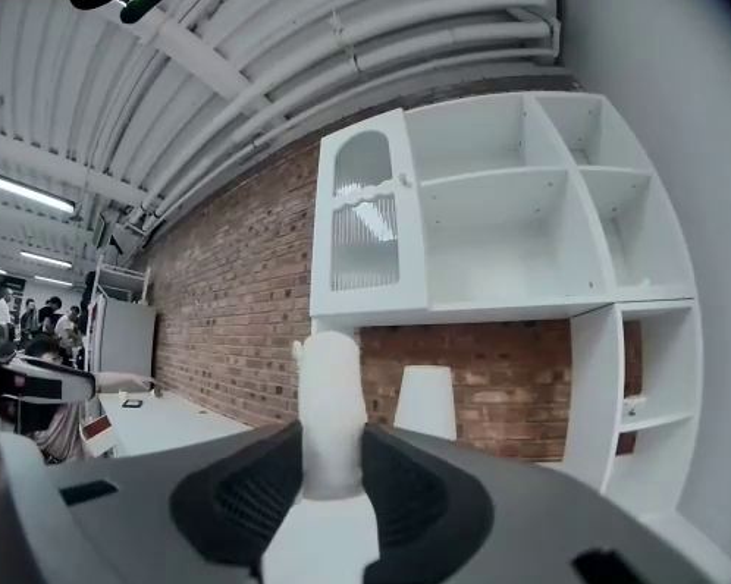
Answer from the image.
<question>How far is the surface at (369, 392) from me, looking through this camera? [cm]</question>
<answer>77.8 centimetres.</answer>
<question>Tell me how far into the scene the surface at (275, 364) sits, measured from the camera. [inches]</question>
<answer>Estimated at 38.1 inches.</answer>
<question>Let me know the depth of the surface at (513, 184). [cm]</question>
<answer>About 51.2 centimetres from the camera.</answer>
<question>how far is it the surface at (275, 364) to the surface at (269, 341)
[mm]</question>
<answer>Approximately 124 millimetres.</answer>
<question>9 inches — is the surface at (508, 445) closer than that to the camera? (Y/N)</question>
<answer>N</answer>
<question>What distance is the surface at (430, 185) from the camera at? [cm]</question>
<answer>Somewhere near 54.9 centimetres.</answer>
